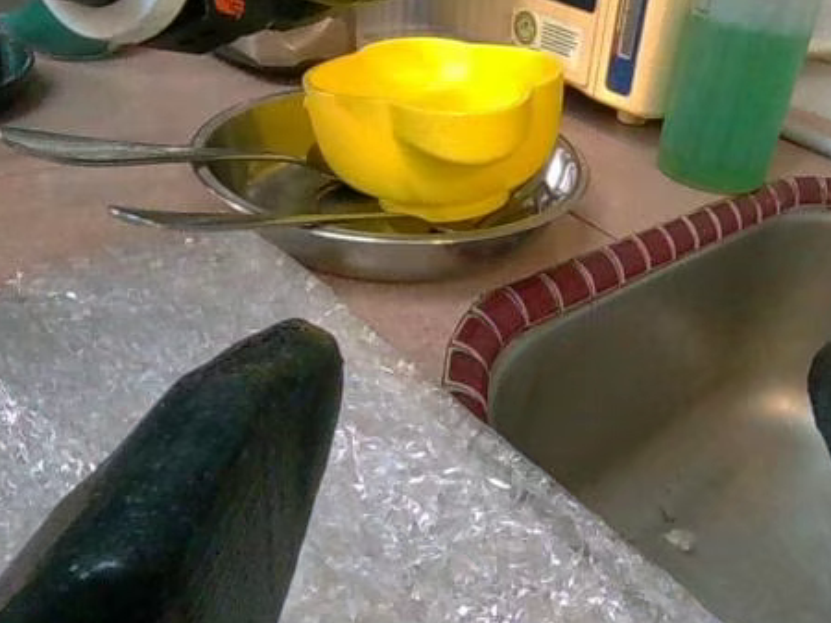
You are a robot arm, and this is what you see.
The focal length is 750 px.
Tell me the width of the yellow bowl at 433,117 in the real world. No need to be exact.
10 centimetres
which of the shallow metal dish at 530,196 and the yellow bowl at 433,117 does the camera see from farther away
the shallow metal dish
